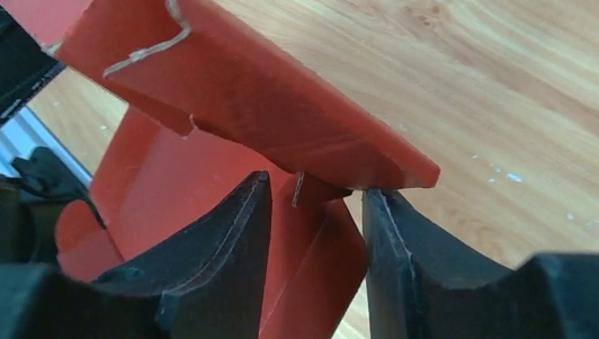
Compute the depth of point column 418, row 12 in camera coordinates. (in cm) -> ~33.1 centimetres.
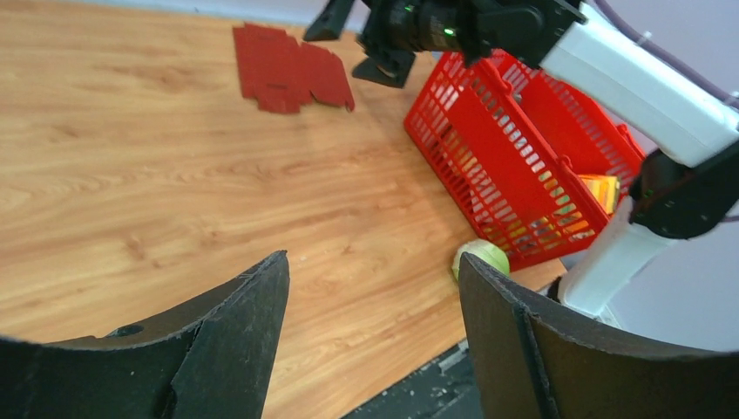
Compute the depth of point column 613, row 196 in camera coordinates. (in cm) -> ~73.3 centimetres.
